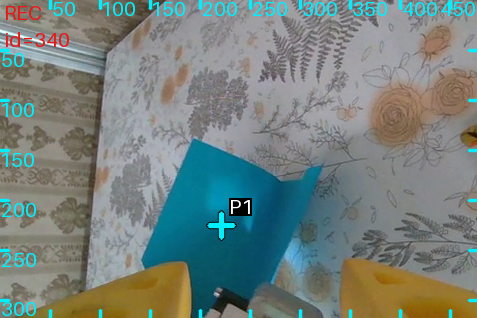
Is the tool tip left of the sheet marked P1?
no
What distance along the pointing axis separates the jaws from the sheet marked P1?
Along the gripper's pointing direction, the sheet marked P1 lies ahead of the fingertips by 18.1 centimeters.
